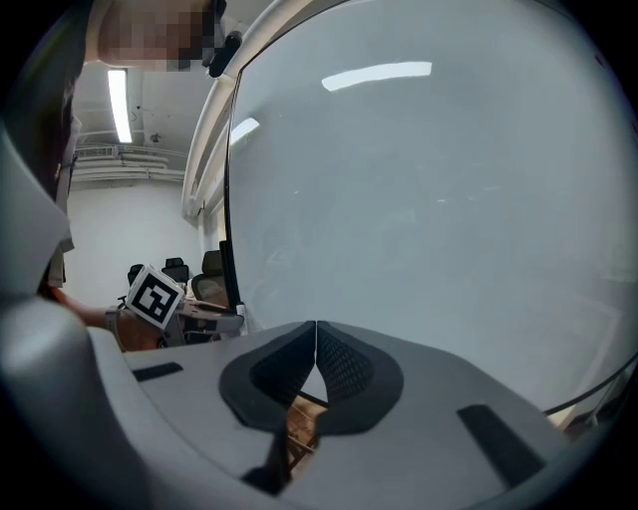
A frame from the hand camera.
Could you check if pixel 382,262 is closer to the camera than 8.9 centimeters? (yes/no)
No.
Next: pixel 234,275 or pixel 214,172, which is closer to the camera?
Pixel 234,275.
Pixel 415,245 or pixel 263,321: which one is farther away from the camera?
Pixel 263,321.
From this vantage point, how far off is pixel 258,175? No need to be exact.
23 centimeters.
camera to pixel 179,266 distance pls
No need to be exact.
212 centimeters.
Work out how far pixel 415,245 is from pixel 214,172. No need to be exact.
187 centimeters.
Kindly provide the distance between pixel 382,262 and pixel 258,175. No need to be exact.
23 centimeters.
